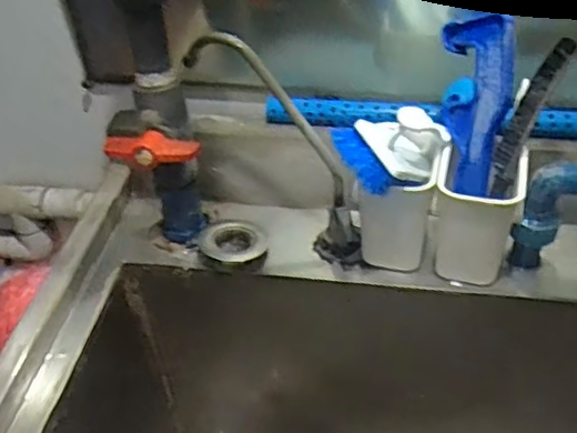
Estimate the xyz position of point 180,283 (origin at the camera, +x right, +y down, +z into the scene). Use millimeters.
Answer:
(-148, 92, 923)

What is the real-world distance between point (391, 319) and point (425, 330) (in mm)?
52

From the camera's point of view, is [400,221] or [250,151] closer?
[400,221]

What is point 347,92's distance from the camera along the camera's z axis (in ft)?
2.232

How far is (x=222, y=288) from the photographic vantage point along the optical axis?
3.123ft

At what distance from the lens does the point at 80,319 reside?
619mm

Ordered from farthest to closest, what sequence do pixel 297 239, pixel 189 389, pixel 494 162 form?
pixel 189 389 > pixel 297 239 > pixel 494 162

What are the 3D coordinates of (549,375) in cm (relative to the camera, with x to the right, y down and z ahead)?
(35.6, 21.7, 91.2)

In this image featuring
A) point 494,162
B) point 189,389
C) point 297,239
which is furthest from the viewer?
point 189,389

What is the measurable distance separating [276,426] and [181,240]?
414 millimetres

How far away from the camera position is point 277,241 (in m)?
0.674

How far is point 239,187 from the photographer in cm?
72.3

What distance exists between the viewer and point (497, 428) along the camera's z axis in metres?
0.931

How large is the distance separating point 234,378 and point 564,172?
22.41 inches

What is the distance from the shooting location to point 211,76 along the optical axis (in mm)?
697

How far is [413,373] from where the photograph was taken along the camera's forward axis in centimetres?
98.2

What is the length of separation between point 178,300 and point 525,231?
49.6 cm

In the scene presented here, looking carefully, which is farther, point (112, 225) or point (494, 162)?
point (112, 225)

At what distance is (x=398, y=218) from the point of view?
23.34 inches

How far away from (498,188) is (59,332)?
0.413 m

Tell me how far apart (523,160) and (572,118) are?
0.379 ft

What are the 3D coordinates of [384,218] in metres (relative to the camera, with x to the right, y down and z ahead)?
(0.086, 0.001, 0.598)

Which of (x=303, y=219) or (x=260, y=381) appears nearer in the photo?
(x=303, y=219)
